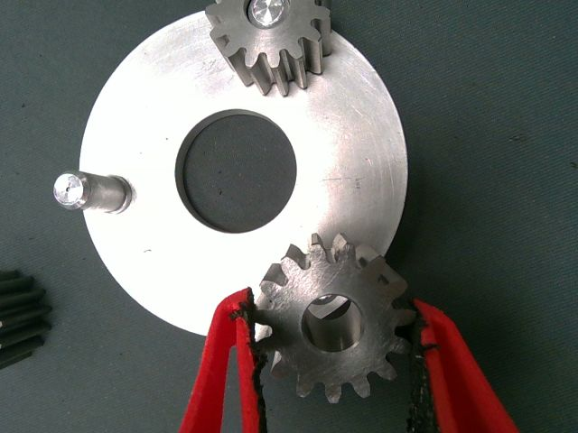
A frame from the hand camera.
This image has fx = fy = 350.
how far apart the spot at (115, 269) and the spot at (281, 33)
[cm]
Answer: 11.2 cm.
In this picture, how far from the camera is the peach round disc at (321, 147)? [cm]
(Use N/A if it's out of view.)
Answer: N/A
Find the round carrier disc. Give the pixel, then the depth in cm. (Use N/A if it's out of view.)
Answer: (352, 162), 13.5 cm
